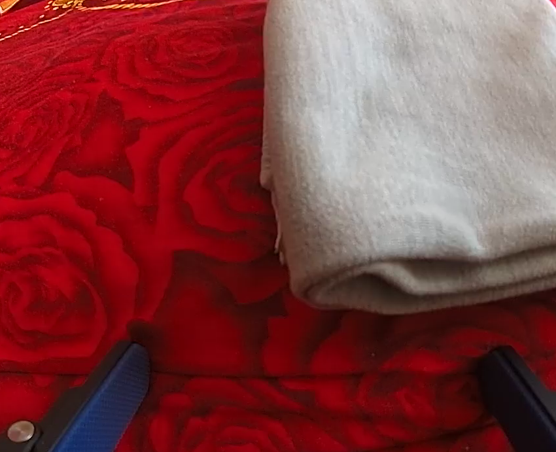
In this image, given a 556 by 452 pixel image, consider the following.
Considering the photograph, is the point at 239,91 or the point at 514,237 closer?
the point at 514,237

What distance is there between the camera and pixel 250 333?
0.100m

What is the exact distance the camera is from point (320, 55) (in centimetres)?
10.0

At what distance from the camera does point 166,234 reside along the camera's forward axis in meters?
0.117

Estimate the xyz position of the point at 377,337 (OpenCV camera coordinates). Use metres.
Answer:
(0.025, 0.029, 0.099)

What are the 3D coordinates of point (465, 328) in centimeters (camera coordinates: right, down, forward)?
(5.1, 2.8, 10.0)

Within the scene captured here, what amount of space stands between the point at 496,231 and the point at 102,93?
0.163m

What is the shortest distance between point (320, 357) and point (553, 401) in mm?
58

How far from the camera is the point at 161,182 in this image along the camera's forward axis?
128 mm

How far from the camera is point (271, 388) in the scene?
0.303ft

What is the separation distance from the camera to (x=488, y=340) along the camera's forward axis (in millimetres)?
97

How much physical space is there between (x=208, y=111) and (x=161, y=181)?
0.037 meters

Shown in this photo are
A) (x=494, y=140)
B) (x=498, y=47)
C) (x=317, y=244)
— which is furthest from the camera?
(x=498, y=47)

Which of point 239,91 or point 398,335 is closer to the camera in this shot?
point 398,335

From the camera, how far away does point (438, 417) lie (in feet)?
0.289

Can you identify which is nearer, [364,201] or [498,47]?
[364,201]

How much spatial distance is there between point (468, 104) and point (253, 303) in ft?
0.277

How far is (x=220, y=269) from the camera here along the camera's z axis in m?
0.110

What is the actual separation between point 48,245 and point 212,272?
5.7 centimetres

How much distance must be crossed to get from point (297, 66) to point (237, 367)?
0.077 meters

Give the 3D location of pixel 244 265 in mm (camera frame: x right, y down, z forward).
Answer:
(-9, 11, 111)

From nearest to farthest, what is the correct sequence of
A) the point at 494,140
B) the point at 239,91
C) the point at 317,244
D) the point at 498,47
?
the point at 317,244 → the point at 494,140 → the point at 498,47 → the point at 239,91

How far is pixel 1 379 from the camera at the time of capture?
0.092 metres
